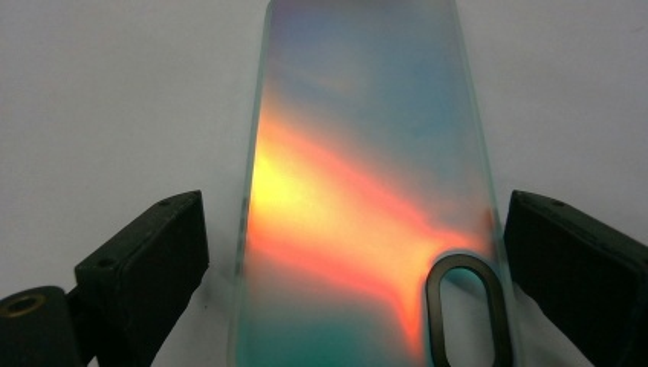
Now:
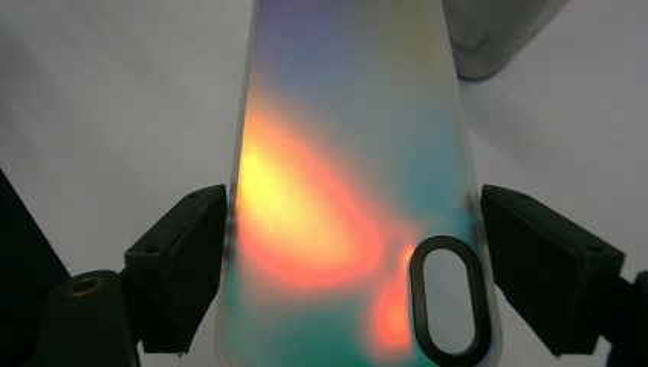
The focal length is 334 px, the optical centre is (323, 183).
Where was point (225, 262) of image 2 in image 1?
moved
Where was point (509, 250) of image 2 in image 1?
on the gripper
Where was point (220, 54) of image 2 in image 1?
[34, 15]
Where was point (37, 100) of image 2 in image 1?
out of view
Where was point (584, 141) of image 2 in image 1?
[547, 41]
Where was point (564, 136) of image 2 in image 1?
[520, 40]
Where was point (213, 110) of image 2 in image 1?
[17, 87]
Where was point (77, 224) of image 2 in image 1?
out of view
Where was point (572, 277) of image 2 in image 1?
on the gripper
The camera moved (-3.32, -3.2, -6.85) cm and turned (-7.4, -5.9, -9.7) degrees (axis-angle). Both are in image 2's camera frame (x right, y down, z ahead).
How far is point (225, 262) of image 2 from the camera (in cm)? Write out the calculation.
In image 1: it moved, so can't triangulate
Depth ≈ 8.3 cm
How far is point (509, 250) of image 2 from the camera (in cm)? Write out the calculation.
In image 1: it moves with the camera, so can't triangulate
Depth ≈ 7.6 cm
